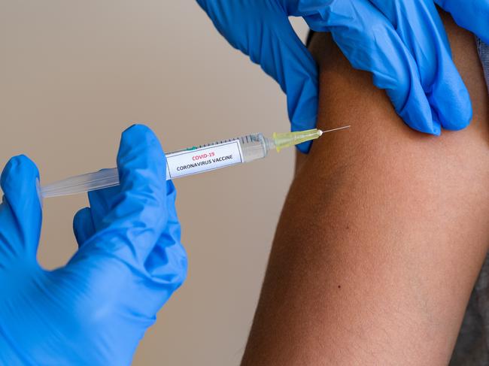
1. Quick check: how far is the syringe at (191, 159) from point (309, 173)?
6 centimetres
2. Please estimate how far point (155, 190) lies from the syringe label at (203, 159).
3 centimetres
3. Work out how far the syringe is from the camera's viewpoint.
38 centimetres
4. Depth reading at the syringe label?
38 centimetres
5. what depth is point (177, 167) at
38 centimetres
